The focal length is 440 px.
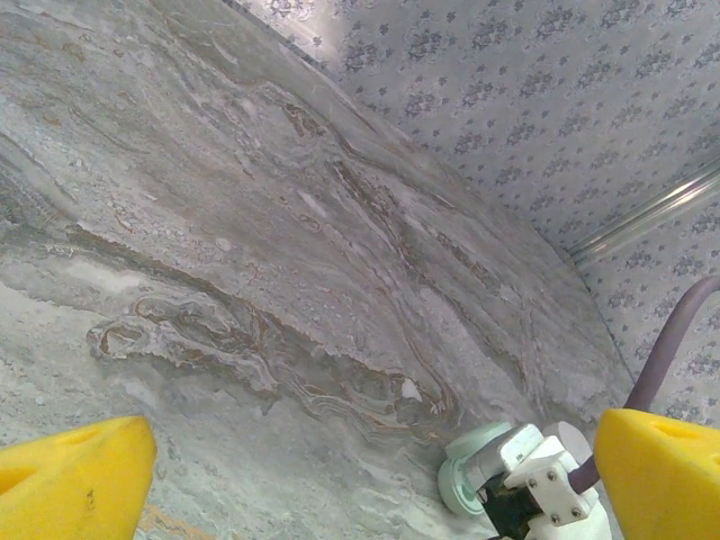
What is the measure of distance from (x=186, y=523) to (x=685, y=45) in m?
0.818

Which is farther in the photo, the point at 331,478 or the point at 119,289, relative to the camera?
the point at 331,478

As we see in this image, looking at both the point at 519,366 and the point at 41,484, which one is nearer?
the point at 41,484

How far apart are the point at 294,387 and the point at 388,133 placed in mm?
425

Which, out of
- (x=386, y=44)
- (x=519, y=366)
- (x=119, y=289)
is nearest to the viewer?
(x=119, y=289)

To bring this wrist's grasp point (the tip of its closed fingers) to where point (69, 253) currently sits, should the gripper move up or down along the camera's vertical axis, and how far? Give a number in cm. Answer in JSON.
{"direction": "up", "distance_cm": 4.4}

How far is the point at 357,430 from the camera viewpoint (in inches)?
11.42

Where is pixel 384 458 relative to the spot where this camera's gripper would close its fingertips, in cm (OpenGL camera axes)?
(1.1, -9.0, -20.0)

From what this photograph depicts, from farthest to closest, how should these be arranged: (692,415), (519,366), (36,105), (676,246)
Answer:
(676,246) > (692,415) > (519,366) > (36,105)

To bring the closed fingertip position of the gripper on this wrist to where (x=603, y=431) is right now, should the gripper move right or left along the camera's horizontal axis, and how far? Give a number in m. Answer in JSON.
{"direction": "right", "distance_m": 0.048}

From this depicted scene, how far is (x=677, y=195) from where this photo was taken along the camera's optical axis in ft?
2.789

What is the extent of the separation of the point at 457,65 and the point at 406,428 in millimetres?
505

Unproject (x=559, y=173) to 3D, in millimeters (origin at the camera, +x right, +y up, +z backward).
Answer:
(354, 176, -800)

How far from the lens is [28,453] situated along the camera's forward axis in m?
0.073

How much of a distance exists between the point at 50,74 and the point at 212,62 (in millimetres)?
157

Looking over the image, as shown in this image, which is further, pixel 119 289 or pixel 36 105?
pixel 36 105

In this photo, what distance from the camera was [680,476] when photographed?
6.9 cm

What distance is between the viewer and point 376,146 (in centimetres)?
55.1

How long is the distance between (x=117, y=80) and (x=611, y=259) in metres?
0.944

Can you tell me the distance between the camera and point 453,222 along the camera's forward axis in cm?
58.8

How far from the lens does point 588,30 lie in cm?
59.6

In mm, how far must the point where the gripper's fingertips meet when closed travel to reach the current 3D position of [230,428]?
165

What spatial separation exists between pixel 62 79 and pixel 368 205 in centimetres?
27.3

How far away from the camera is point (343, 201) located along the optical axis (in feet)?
1.409

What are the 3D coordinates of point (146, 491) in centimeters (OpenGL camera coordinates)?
(-4.6, -4.6, -9.2)

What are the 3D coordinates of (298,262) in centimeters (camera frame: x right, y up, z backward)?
(-5.1, 0.6, -34.0)

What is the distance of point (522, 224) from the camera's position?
31.80 inches
